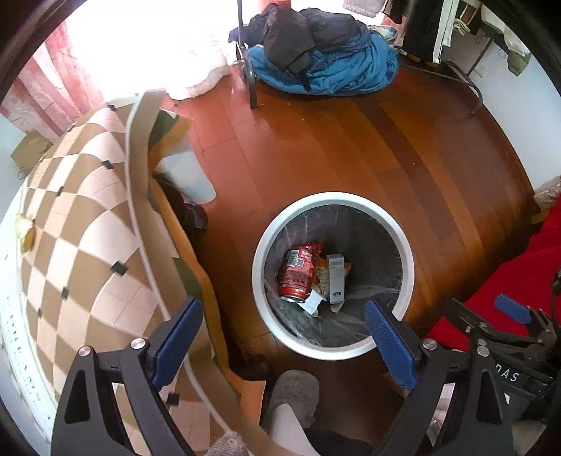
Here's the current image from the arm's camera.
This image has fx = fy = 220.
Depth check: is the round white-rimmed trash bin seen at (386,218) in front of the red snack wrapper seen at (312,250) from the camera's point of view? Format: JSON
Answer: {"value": true}
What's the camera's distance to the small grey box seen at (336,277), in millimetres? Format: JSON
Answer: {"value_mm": 464}
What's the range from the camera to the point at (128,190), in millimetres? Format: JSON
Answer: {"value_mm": 194}
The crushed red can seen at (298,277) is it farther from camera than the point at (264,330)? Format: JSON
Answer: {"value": false}
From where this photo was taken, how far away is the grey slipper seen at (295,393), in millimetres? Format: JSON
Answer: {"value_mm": 430}
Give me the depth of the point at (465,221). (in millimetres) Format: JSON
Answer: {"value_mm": 606}
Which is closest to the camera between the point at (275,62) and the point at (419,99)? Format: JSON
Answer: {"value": "point at (275,62)"}
